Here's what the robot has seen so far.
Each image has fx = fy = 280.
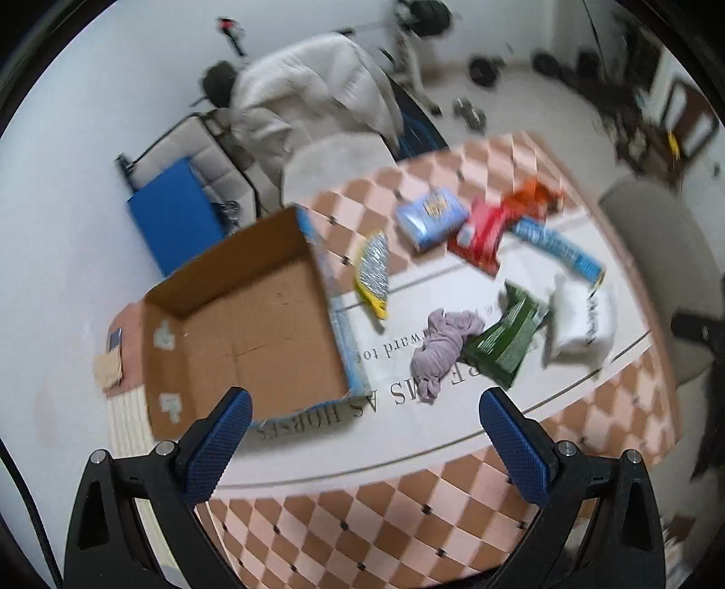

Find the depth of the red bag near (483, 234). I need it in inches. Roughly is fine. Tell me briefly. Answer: 14 inches from the camera.
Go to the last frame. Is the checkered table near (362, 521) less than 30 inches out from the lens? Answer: Yes.
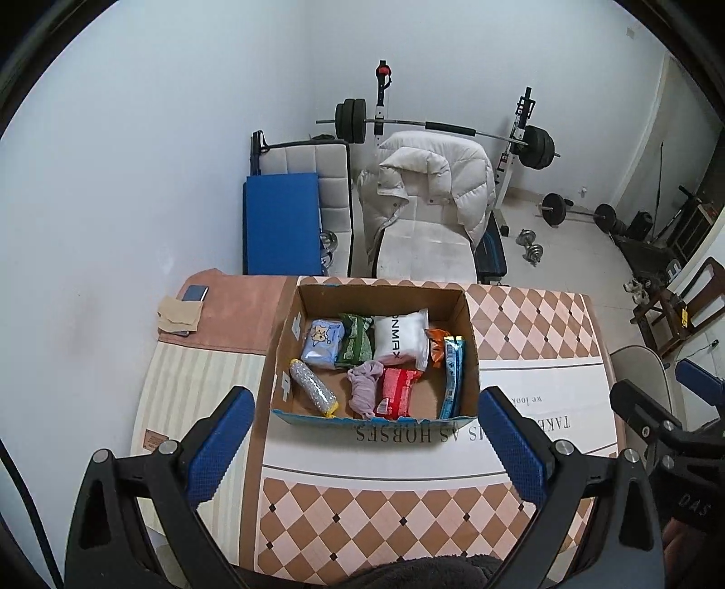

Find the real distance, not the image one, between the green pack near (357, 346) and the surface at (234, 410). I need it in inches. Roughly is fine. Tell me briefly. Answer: About 17 inches.
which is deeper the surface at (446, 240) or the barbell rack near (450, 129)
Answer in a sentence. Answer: My answer is the barbell rack near (450, 129).
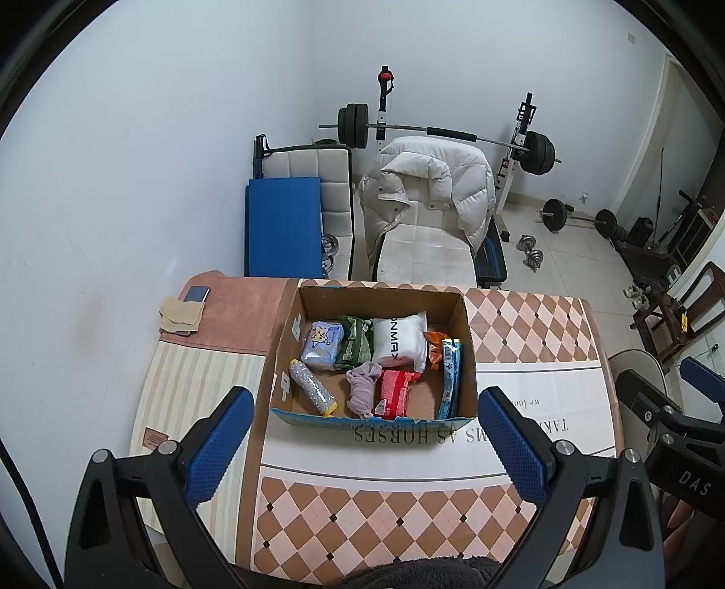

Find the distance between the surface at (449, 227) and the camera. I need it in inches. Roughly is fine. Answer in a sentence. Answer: I'd say 48 inches.
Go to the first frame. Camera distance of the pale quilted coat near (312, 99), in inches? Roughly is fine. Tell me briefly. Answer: Maybe 31 inches.
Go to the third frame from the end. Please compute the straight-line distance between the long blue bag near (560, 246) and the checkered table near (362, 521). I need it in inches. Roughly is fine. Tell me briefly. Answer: ~19 inches
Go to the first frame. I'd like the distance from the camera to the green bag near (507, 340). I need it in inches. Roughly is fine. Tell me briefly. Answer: About 12 inches from the camera.
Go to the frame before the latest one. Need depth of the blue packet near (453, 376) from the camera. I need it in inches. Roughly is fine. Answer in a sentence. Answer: The camera is 18 inches from the blue packet near (453, 376).
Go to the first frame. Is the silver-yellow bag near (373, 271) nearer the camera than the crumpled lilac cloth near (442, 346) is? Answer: No.
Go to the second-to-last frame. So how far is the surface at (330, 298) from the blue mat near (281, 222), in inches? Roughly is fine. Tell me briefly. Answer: ~23 inches
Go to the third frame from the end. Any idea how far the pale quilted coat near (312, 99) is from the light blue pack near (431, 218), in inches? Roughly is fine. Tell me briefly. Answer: Best guess: 31 inches.
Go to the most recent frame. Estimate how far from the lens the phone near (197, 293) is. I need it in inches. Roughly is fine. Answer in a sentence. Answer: That's 26 inches.
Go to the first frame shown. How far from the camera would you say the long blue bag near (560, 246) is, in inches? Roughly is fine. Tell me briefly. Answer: Roughly 13 inches.
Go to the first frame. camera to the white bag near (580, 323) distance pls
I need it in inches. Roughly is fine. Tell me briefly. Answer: Around 11 inches.
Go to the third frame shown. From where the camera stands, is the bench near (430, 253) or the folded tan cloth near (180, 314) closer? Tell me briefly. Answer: Closer: the folded tan cloth
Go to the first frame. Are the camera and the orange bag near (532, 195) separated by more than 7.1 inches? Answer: Yes.
